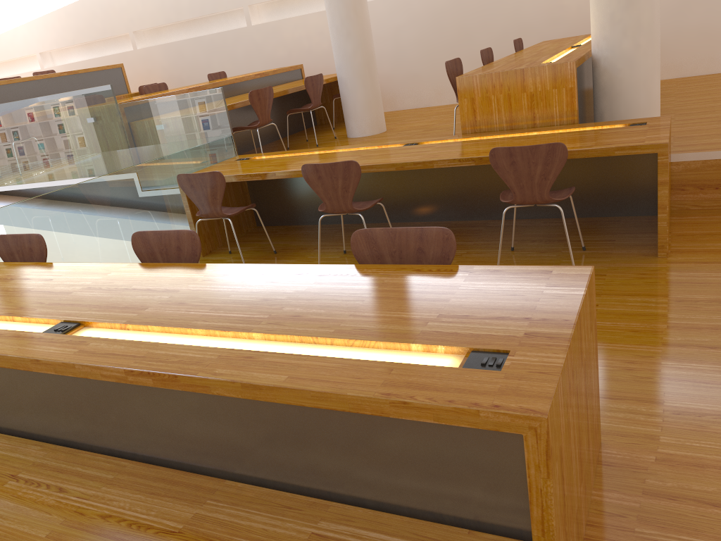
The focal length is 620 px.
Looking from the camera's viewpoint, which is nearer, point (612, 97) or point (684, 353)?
point (684, 353)

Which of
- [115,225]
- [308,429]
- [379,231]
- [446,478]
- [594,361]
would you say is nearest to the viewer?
[446,478]

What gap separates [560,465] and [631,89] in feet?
11.6

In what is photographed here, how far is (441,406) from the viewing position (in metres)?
1.26

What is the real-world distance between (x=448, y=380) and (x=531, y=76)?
312cm

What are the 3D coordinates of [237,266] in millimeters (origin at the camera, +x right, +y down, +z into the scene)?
(-459, -14, 2334)

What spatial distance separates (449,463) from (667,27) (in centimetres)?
683

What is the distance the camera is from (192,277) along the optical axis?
2.30m

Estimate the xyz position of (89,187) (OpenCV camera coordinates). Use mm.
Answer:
(-1731, -532, 3983)

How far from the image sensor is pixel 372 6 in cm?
789

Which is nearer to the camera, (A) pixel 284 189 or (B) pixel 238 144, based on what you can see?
(A) pixel 284 189

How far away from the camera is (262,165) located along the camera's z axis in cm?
442

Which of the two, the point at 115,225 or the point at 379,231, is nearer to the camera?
the point at 379,231

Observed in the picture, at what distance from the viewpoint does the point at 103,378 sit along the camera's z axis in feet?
5.65

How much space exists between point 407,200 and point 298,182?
924 mm

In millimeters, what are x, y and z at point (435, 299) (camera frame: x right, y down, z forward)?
(211, 80, 1756)

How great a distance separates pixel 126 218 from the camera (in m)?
4.24

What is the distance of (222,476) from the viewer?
168 centimetres

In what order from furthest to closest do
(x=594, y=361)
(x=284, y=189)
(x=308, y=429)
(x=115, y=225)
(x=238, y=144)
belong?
(x=238, y=144)
(x=284, y=189)
(x=115, y=225)
(x=594, y=361)
(x=308, y=429)

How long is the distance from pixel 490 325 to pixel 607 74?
10.7 feet

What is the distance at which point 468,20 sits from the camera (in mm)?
7470

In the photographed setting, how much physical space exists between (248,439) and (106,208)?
9.84ft

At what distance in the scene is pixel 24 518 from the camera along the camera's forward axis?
5.38 feet
